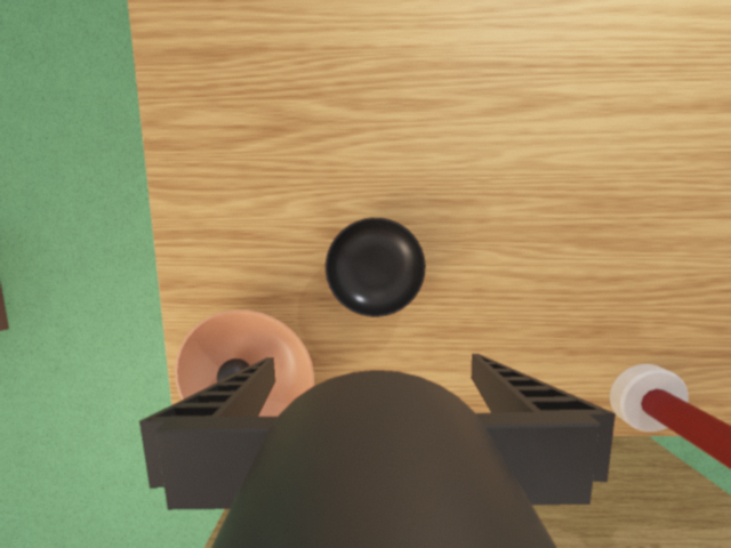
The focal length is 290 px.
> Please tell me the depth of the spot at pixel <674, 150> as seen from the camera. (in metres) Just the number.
0.368
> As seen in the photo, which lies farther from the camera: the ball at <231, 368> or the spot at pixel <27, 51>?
spot at pixel <27, 51>
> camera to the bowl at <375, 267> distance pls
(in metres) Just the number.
0.390
